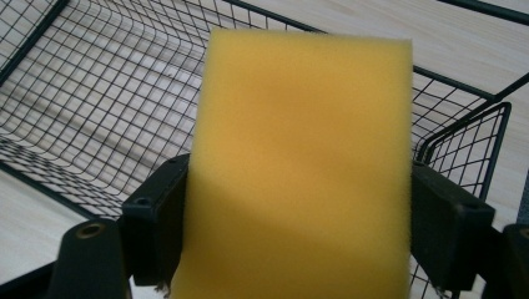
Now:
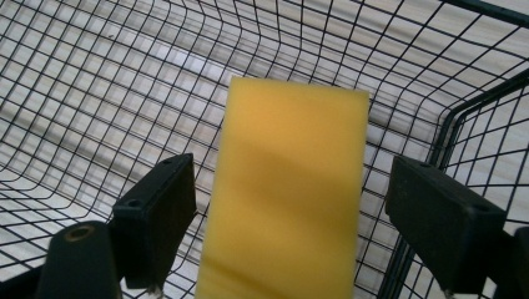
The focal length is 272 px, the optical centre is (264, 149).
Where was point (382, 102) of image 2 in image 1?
hidden
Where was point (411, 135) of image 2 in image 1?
hidden
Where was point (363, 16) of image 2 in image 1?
hidden
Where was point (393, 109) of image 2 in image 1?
hidden
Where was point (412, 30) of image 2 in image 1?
hidden
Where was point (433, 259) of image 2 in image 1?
on the gripper
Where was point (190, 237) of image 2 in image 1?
hidden
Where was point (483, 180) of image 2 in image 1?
hidden
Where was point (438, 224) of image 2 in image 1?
on the gripper
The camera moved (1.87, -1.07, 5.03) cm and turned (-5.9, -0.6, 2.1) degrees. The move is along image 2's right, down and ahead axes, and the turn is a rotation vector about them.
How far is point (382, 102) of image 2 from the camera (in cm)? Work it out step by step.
Same point in image 1: hidden, so can't triangulate
Depth by eye ~ 16.0 cm
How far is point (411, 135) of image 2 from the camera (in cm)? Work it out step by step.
Same point in image 1: hidden, so can't triangulate
Depth by eye ~ 15.6 cm
